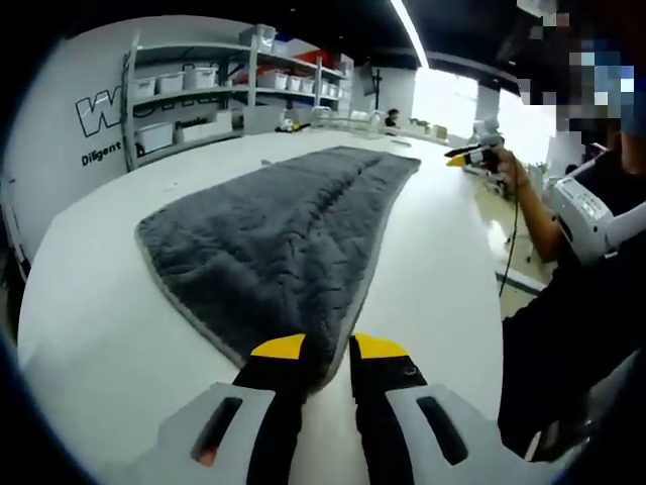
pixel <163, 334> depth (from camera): 0.113 m.
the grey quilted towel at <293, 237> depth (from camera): 0.218 m.
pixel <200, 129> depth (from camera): 1.853 m.
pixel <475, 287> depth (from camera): 0.173 m.
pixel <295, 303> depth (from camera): 0.149 m.
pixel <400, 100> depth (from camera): 4.765 m.
